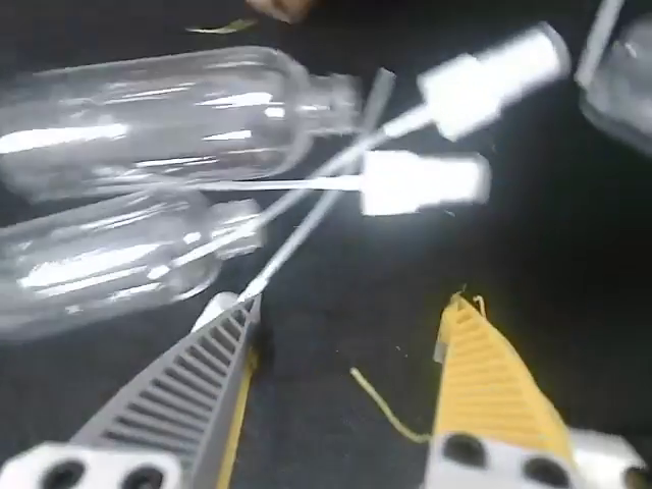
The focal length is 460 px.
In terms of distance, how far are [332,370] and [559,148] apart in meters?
0.133

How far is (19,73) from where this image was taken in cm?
18.6

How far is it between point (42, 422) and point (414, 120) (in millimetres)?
239

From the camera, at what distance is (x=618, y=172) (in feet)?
0.568

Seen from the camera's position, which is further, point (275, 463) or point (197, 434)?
point (275, 463)

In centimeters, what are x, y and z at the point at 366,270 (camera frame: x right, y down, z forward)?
(2.2, 1.4, 19.7)

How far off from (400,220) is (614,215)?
0.081 meters

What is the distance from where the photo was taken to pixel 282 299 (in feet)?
0.677

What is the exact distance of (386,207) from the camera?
18.6 centimetres

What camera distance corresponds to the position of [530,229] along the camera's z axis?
184mm

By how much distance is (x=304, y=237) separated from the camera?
0.195 m

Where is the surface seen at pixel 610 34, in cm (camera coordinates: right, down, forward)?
(10.2, -7.0, 15.9)

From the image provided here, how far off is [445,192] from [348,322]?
0.071 meters

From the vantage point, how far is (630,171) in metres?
0.173

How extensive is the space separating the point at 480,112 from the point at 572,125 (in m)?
0.035

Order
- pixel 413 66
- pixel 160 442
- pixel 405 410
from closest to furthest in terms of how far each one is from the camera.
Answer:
pixel 160 442
pixel 413 66
pixel 405 410

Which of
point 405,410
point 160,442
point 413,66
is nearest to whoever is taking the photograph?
point 160,442

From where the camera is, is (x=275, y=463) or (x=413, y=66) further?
(x=275, y=463)

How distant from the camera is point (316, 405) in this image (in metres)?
0.221

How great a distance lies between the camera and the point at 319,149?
182 mm

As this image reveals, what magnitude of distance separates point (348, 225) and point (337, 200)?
0.012 m

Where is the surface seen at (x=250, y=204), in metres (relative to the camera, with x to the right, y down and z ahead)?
(-0.027, -0.014, 0.190)

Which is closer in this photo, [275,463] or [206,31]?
[206,31]
